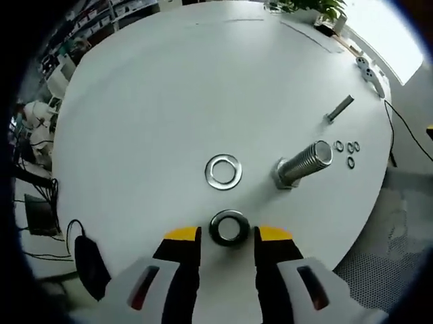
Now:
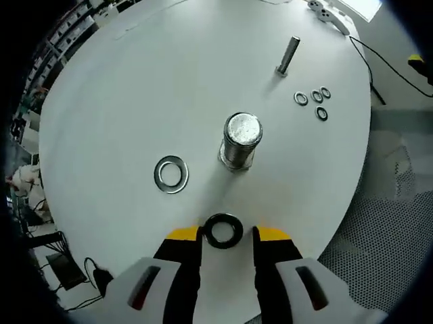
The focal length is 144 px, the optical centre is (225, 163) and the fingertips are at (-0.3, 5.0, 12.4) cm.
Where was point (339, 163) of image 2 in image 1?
[353, 207]
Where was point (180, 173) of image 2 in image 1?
[234, 174]
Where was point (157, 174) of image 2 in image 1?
[210, 167]
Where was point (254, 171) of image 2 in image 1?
[294, 192]
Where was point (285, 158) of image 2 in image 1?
[318, 190]
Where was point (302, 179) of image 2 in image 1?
[325, 210]
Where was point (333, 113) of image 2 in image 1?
[358, 164]
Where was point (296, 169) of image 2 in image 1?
[324, 201]
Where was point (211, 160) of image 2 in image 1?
[264, 173]
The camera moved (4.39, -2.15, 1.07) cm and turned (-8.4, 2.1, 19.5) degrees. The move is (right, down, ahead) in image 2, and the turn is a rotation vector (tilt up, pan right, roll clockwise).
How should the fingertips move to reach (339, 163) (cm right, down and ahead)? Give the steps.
In image 1: (353, 207)
Lens distortion: large, but it has little effect on this depth
With the camera's turn undone = (353, 207) rotated by (8.4, -2.1, -19.5) degrees = (346, 142)
Disparity in y = 142 - 163 = -21 px
Pixels from centre = 142 - 163 = -21 px
Depth = (focal length * move down - pixels from centre * move ahead) / disparity = (144 * (-2.15) - (-21) * 1.07) / (-21) = (-309.6 - (-22.47)) / (-21) = -287.13 / (-21) = 13.7 cm
Right of the camera: about 14.2 cm
Down from the camera: about 0.0 cm
From the fingertips = (right, down, depth) - fingertips = (14.2, 0.0, 13.7) - (-0.3, 5.0, 12.4) = (14.5, -5.0, 1.3) cm
Would the fingertips close on that exact spot? no
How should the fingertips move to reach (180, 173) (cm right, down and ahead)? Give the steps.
In image 1: (234, 174)
Lens distortion: small
With the camera's turn undone = (234, 174) rotated by (8.4, -2.1, -19.5) degrees = (228, 151)
Disparity in x = 228 - 180 = 48 px
Pixels from centre = 228 - 225 = 3 px
Depth = (focal length * move right - pixels from centre * move ahead) / disparity = (144 * 4.39 - 3 * 1.07) / 48 = (632.16 - 3.21) / 48 = 628.95 / 48 = 13.1 cm
Right of the camera = (x - centre x) * depth / focal length = (180 - 225) * 13.1 / 144 = -4.1 cm
Down from the camera = (y - centre y) * depth / focal length = (173 - 163) * 13.1 / 144 = 0.9 cm
From the fingertips = (right, down, depth) - fingertips = (-4.1, 0.9, 13.1) - (-0.3, 5.0, 12.4) = (-3.8, -4.1, 0.7) cm
Would the fingertips close on that exact spot? no
